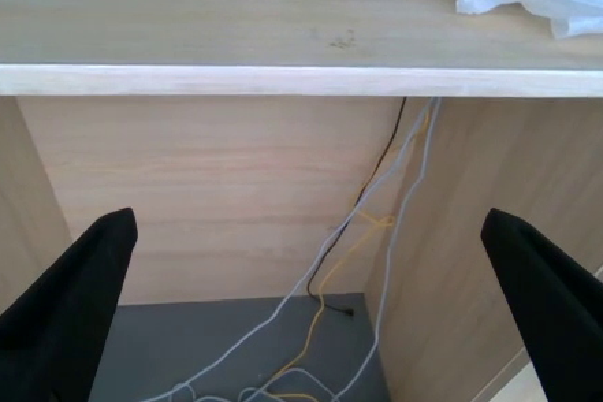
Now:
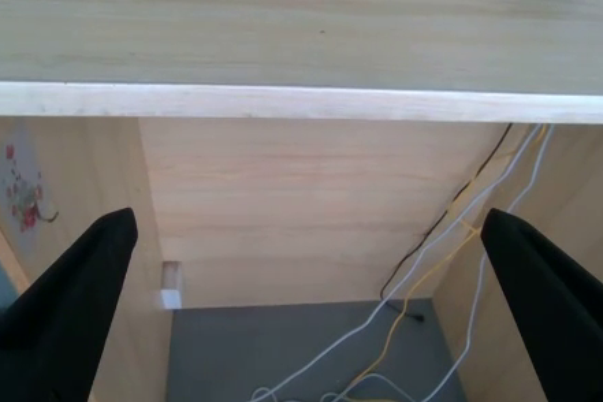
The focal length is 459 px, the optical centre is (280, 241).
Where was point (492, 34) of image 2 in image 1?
[134, 10]
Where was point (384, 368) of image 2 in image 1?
[307, 362]
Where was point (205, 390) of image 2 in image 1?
[124, 384]
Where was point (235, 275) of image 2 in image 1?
[157, 271]
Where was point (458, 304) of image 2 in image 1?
[381, 297]
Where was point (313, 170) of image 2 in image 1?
[210, 164]
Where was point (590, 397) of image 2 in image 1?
on the gripper
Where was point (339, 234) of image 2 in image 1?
[252, 228]
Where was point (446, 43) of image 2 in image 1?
[72, 18]
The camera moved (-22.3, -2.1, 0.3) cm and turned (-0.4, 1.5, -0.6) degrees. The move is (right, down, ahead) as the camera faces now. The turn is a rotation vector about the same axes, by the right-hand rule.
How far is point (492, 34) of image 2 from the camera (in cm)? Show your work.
Same point in image 1: (134, 10)
Lens distortion: small
Without the rotation = (134, 10) rotated by (0.4, -1.5, 0.6) degrees = (123, 2)
Disparity in x = 123 - 492 = -369 px
Pixels from centre = 123 - 280 = -157 px
Depth = (focal length * move right - pixels from centre * move ahead) / disparity = (459 * (-22.3) - (-157) * 0.3) / (-369) = (-10235.7 - (-47.1)) / (-369) = -10188.6 / (-369) = 27.6 cm
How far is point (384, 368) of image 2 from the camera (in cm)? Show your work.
Same point in image 1: (307, 362)
Lens distortion: small
Without the rotation = (307, 362) rotated by (0.4, -1.5, 0.6) degrees = (294, 359)
Disparity in x = 294 - 384 = -90 px
Pixels from centre = 294 - 280 = 14 px
Depth = (focal length * move right - pixels from centre * move ahead) / disparity = (459 * (-22.3) - 14 * 0.3) / (-90) = (-10235.7 - 4.2) / (-90) = -10239.9 / (-90) = 113.8 cm
